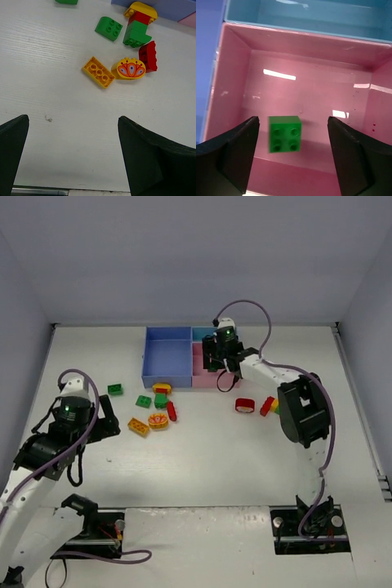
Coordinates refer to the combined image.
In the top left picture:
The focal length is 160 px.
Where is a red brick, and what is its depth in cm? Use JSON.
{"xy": [148, 57], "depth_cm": 32.3}
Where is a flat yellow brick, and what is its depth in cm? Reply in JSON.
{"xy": [99, 71], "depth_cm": 32.2}
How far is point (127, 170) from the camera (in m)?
0.12
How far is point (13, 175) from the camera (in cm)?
11.6
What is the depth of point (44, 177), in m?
0.32
